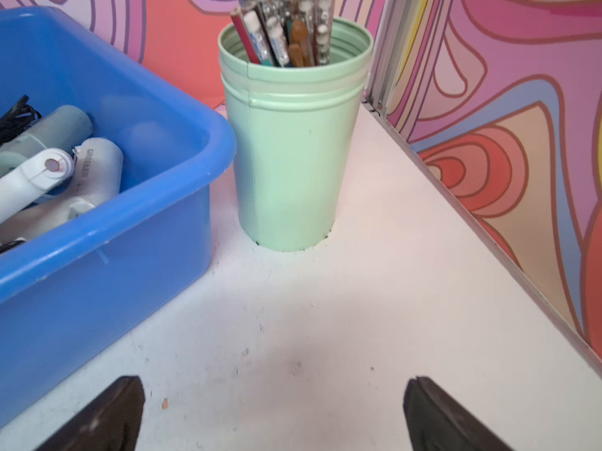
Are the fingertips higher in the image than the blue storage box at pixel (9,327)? No
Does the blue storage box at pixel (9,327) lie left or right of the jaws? Left
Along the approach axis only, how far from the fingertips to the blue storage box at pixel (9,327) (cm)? 3.3 cm
